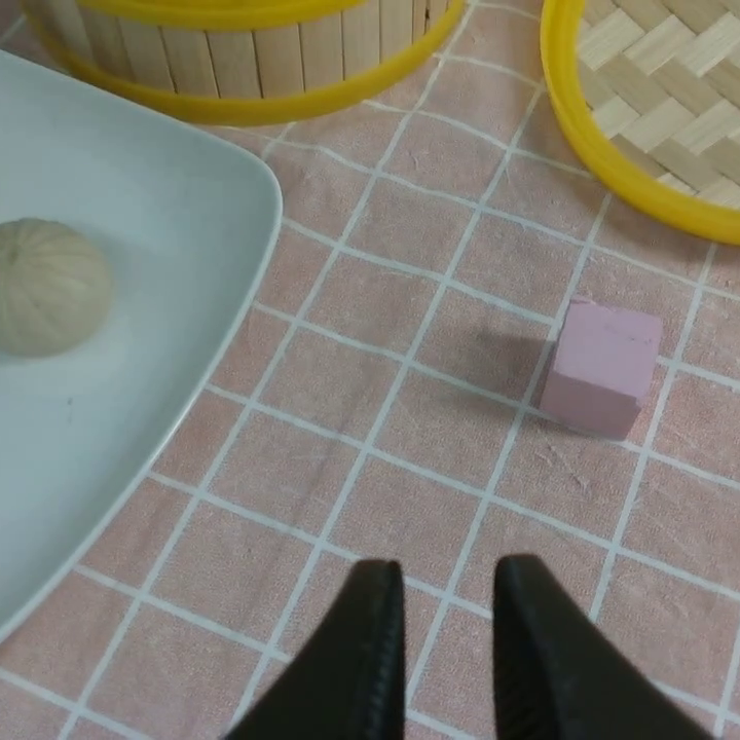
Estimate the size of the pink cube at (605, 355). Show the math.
Physical size ≈ 4.7 cm
Edges: (584, 430), (620, 308)
Size in pixels = sqrt((620 - 584)^2 + (430 - 308)^2) = 127 px
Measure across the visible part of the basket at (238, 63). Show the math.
Physical size ≈ 16.1 cm
Edges: (61, 62), (421, 62)
Size in pixels = 421 - 61 = 360 px
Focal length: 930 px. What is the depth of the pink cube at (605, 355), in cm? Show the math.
Depth = focal length * physical size / size in pixels = 930 * 4.7 / 127 = 34.4 cm
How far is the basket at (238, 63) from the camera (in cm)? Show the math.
Depth = focal length * physical size / size in pixels = 930 * 16.1 / 360 = 41.6 cm
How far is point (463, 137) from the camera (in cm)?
41.4
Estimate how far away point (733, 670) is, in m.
0.308
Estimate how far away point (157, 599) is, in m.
0.314
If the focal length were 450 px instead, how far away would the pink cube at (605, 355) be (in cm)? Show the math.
Depth = focal length * physical size / size in pixels = 450 * 4.7 / 127 = 16.7 cm
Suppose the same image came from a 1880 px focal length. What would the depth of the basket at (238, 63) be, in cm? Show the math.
Depth = focal length * physical size / size in pixels = 1880 * 16.1 / 360 = 84.1 cm
